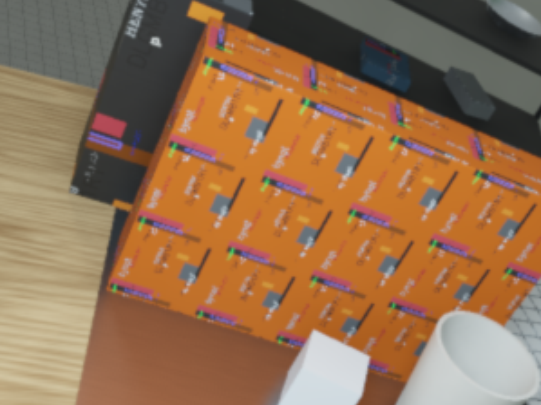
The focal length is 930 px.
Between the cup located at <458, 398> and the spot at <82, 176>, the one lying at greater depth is the spot at <82, 176>.
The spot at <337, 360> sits 62.2 cm from the camera.
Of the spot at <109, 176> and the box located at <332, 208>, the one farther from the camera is the spot at <109, 176>.
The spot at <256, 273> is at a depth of 64.3 cm.
